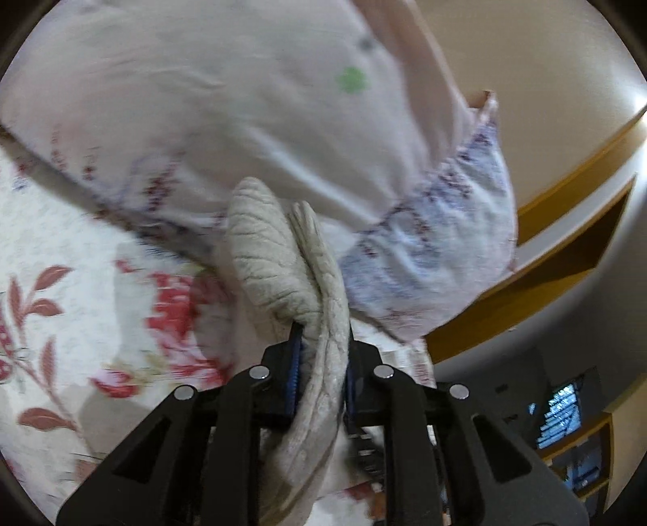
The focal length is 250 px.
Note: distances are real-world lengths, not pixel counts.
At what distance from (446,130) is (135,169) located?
0.292 meters

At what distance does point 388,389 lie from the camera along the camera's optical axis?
0.069m

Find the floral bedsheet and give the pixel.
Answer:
(81, 259)

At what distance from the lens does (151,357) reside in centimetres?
13.9

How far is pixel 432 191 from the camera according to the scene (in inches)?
12.40

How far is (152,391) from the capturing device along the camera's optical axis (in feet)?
0.416

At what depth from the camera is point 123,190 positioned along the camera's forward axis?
13.8 centimetres

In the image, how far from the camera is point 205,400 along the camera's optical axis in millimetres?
65

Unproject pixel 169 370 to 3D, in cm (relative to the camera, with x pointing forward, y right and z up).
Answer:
(14.7, -11.3, -7.8)

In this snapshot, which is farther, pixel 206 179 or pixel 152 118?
pixel 206 179

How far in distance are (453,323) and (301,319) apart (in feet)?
6.200

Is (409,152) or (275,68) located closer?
(275,68)

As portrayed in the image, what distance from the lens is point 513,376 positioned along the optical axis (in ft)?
8.225

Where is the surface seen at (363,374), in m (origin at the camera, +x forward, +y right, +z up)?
(0.078, 0.014, -0.038)

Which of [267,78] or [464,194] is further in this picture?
[464,194]

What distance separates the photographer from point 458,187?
12.33 inches

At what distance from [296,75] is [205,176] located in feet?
0.298

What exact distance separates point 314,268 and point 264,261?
0.024 m
